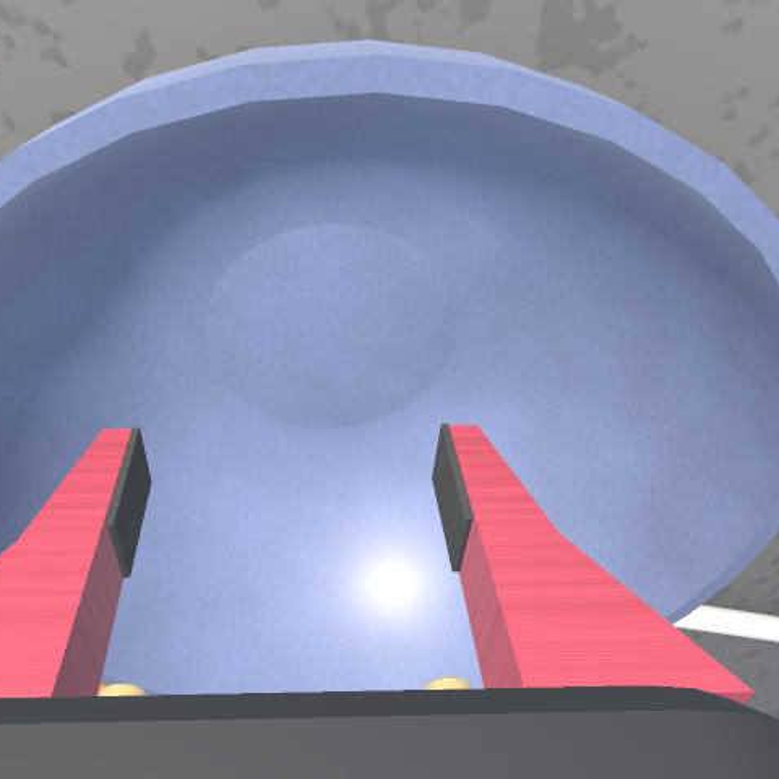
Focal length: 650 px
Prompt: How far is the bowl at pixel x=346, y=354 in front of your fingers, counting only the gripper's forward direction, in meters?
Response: approximately 0.021 meters

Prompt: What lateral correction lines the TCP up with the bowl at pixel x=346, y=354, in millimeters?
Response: right 12 millimeters

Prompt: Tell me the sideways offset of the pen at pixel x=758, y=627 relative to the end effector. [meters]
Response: right 0.148 meters

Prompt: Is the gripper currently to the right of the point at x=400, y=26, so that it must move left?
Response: no

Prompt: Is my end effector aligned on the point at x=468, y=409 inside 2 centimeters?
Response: no

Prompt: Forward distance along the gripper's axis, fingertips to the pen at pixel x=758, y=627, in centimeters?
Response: approximately 2.0 centimeters

